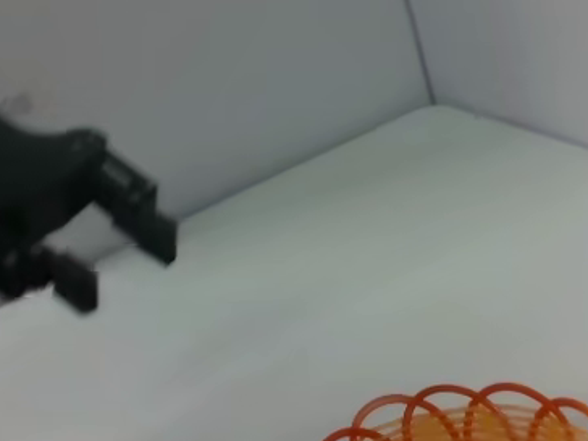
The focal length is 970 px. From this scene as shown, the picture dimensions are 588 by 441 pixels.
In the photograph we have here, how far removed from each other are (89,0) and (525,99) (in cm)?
34.5

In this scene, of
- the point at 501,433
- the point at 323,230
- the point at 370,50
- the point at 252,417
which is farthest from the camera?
the point at 370,50

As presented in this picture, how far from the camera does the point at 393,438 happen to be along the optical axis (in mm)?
441

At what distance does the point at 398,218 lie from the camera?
2.326 feet

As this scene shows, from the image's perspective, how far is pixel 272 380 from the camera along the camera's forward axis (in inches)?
22.53

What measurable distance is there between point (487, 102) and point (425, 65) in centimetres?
8.8

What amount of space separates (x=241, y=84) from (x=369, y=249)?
0.711 feet

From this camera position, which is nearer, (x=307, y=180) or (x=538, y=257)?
(x=538, y=257)

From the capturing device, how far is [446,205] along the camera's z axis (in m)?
0.703

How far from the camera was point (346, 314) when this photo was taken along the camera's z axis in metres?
0.611

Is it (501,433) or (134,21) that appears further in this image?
(134,21)

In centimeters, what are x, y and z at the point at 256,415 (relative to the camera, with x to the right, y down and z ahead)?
(-2.1, 10.9, 54.6)

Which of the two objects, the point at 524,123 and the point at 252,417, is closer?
the point at 252,417

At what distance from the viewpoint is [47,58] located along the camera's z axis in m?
0.755

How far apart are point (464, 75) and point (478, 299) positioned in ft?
0.977

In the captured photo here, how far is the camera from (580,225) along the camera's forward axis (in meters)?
0.618

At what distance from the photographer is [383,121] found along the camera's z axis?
34.61 inches

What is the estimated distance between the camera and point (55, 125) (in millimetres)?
773

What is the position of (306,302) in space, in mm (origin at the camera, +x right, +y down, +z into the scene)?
(8, 54, 642)

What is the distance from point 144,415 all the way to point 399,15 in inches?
17.28

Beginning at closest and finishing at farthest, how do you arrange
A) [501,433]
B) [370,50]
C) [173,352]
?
[501,433] → [173,352] → [370,50]

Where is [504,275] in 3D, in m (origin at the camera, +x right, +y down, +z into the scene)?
(0.127, 0.033, 0.593)

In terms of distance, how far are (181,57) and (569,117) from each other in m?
0.307
